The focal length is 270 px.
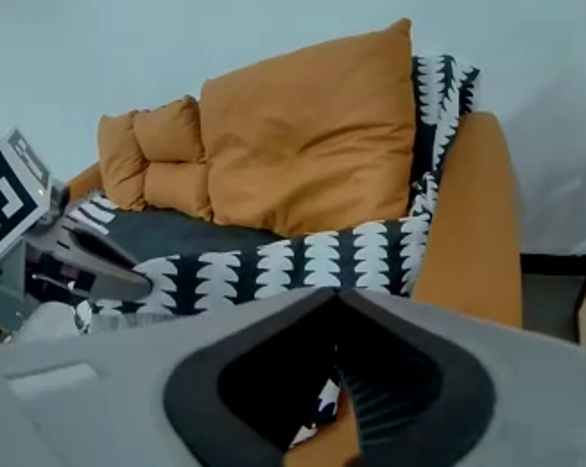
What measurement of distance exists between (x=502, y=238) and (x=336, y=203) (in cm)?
24.6

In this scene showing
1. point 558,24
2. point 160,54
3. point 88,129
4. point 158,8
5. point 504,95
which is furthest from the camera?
point 88,129

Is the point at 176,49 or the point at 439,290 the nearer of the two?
the point at 439,290

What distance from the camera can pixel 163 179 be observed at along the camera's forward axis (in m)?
0.822

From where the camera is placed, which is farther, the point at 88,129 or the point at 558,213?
the point at 88,129

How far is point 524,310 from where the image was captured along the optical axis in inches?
22.68

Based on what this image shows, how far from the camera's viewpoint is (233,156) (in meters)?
0.557

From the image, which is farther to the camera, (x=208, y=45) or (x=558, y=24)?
(x=208, y=45)

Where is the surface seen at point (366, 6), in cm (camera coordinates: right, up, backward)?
(12.2, 40.7, -36.6)

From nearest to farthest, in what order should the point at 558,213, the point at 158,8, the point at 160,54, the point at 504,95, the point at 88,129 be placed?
1. the point at 504,95
2. the point at 558,213
3. the point at 158,8
4. the point at 160,54
5. the point at 88,129

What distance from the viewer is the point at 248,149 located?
0.517 m

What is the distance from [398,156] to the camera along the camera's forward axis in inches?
14.13

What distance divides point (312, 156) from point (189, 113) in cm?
41.4

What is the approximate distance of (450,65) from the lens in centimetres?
34.6

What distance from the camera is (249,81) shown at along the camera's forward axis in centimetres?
45.3

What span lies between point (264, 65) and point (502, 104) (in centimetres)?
46.0

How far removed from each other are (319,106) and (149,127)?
2.031 ft

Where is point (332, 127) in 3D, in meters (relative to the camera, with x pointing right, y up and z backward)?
(0.057, 0.158, -0.385)

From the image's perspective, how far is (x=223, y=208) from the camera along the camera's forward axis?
64.1cm

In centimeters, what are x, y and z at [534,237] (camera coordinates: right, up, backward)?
(59.2, -4.7, -53.2)

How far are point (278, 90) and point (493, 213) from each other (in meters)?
0.373

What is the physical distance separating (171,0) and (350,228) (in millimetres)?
769

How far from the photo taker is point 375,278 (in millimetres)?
356
